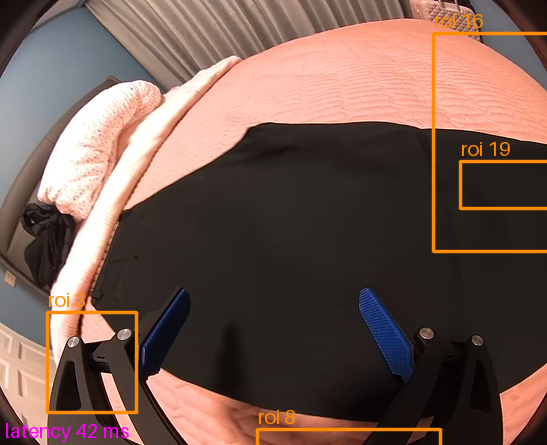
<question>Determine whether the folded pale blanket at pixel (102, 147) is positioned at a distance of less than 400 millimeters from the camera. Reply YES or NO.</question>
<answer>NO</answer>
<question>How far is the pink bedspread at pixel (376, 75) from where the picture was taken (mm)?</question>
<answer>247 millimeters or so.</answer>
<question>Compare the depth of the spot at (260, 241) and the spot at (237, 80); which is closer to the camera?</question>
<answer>The spot at (260, 241) is closer.</answer>
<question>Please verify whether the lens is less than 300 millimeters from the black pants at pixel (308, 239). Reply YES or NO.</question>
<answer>YES</answer>
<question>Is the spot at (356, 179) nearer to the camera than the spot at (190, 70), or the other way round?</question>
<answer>The closer one is the spot at (356, 179).</answer>
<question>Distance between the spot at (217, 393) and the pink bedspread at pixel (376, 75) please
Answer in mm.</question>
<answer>They're about 447 millimeters apart.</answer>
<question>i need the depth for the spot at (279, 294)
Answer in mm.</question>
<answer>136 millimeters or so.</answer>
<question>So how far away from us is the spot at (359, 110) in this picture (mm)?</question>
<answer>Approximately 214 millimeters.</answer>
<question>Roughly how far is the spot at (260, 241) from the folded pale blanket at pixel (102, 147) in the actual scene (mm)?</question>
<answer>It comes to 819 millimeters.</answer>
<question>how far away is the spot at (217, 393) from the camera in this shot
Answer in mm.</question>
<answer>It's 120 millimeters away.</answer>
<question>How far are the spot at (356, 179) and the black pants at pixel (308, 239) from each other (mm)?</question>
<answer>Estimated: 62 millimeters.</answer>
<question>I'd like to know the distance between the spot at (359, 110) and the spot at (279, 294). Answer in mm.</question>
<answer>roughly 229 millimeters</answer>
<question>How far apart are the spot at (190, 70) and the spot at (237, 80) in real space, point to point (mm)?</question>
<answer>The distance is about 1337 millimeters.</answer>
